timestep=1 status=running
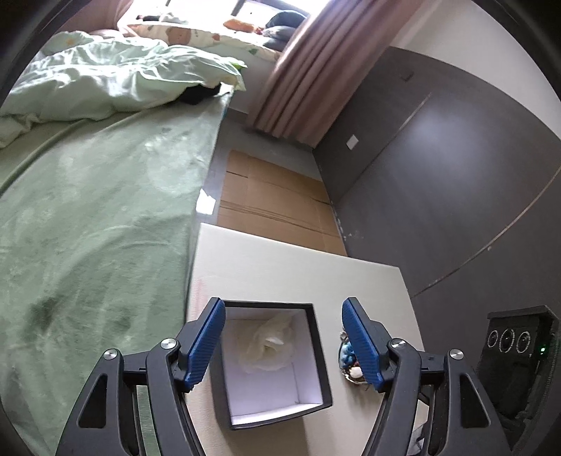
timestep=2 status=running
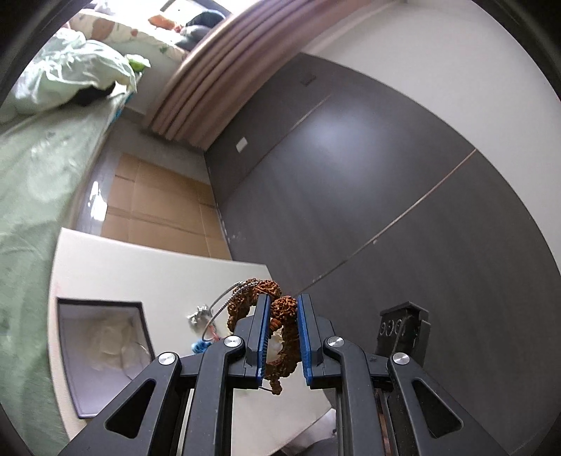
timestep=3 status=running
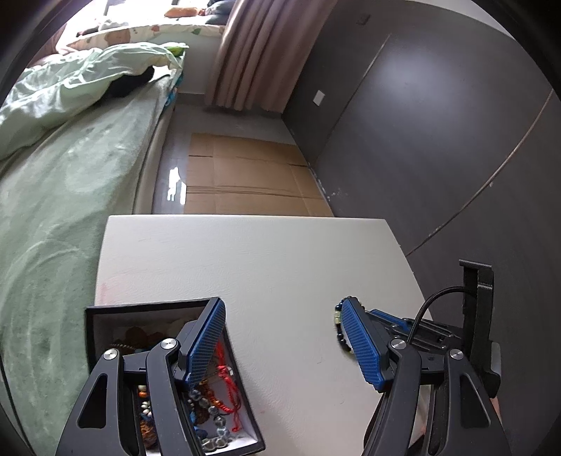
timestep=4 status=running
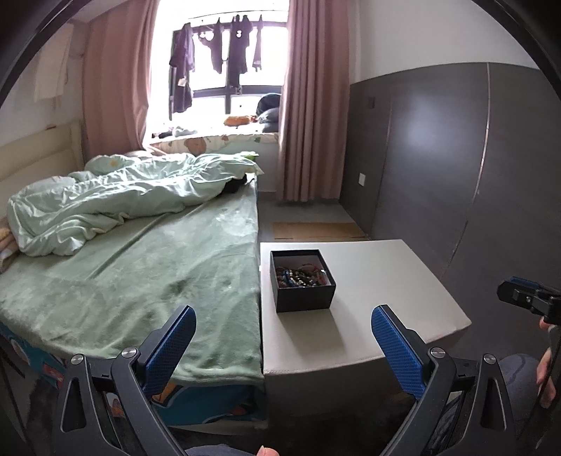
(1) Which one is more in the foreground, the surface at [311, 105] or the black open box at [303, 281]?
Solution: The black open box at [303, 281].
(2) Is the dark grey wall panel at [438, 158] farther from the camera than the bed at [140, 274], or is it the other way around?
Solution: The dark grey wall panel.
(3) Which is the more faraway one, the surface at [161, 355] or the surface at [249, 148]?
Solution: The surface at [249, 148].
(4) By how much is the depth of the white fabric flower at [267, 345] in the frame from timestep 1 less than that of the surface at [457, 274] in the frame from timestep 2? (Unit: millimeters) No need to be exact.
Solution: 278 mm.
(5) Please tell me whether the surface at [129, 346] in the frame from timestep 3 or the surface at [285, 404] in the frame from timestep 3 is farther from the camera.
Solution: The surface at [285, 404] in the frame from timestep 3.
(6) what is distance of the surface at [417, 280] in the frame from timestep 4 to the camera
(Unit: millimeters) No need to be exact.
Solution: 438 mm.
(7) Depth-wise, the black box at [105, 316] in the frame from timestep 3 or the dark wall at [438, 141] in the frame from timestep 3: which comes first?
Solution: The black box.
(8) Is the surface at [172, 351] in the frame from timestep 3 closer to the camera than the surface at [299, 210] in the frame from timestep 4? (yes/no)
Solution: Yes.
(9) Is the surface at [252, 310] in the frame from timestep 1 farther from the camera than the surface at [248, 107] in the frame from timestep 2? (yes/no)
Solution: No.
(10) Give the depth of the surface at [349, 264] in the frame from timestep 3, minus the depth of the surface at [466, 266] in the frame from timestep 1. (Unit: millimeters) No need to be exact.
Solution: -252 mm.
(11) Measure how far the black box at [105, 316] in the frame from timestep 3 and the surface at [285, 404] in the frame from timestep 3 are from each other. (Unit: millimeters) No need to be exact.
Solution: 164 mm.
